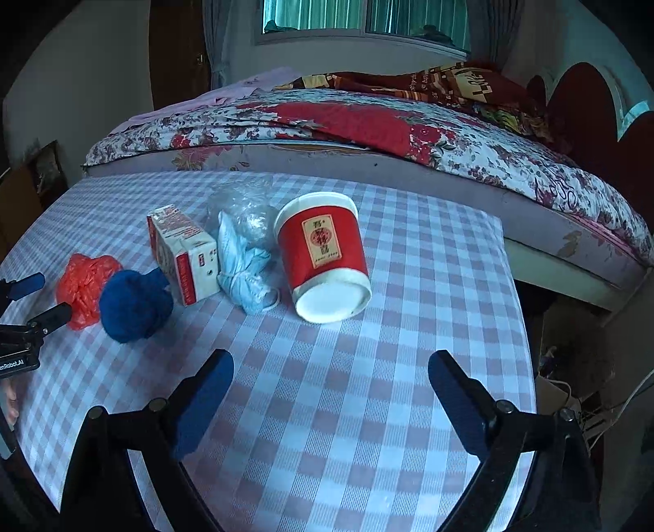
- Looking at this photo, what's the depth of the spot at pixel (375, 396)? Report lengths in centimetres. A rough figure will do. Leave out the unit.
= 15
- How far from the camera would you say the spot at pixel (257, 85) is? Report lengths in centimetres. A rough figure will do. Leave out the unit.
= 104
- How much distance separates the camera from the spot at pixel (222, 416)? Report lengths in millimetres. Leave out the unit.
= 133
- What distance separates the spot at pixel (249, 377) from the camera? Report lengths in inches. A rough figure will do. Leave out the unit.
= 6
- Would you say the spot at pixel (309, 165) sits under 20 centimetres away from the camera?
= No
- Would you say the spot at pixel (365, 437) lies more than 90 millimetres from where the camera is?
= Yes
